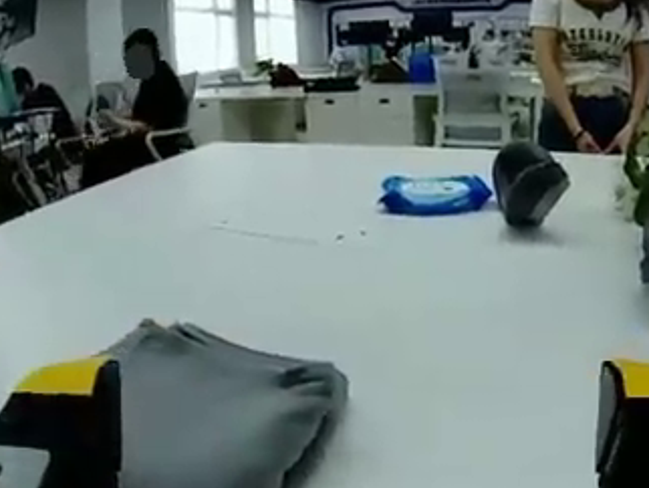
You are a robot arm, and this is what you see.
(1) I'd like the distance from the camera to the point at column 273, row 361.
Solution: 0.308 meters.
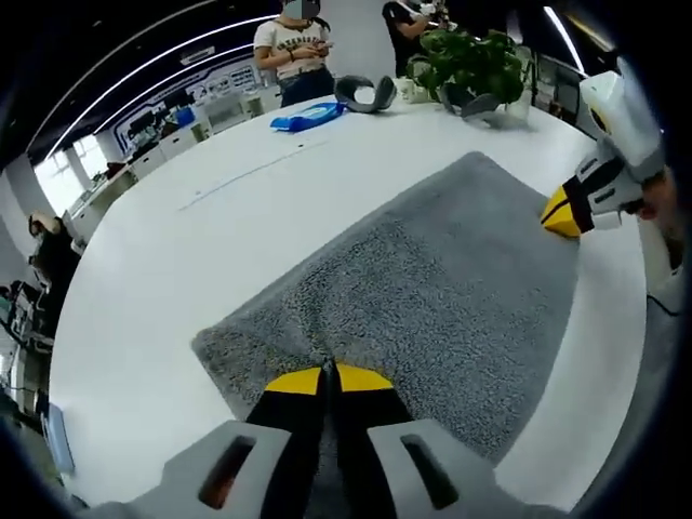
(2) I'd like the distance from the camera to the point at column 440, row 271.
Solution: 0.139 meters.
